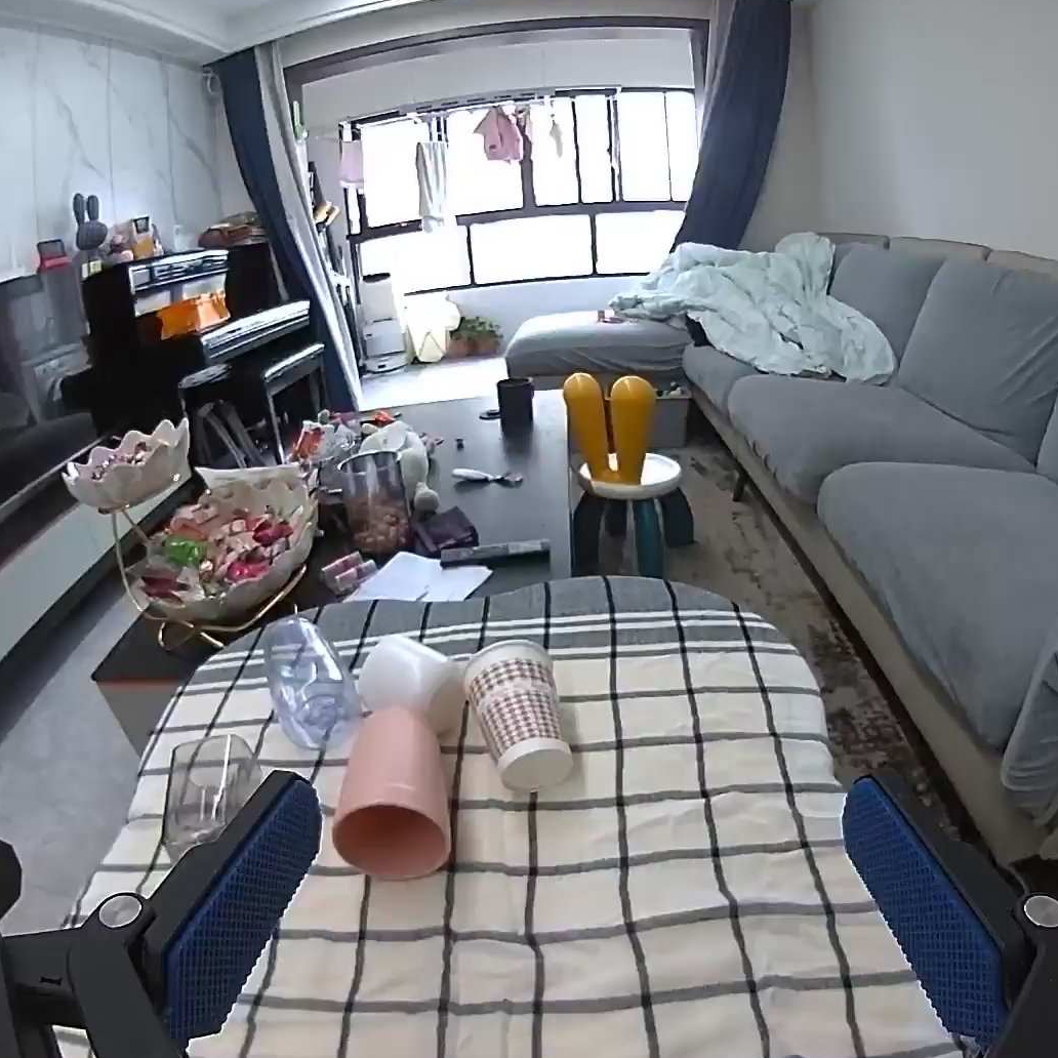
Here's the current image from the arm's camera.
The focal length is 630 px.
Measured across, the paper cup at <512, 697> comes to 5 centimeters.
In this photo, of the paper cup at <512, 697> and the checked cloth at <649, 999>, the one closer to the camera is the checked cloth.
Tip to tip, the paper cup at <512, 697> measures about 10 centimeters.
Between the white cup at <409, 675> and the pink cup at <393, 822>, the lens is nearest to the pink cup.
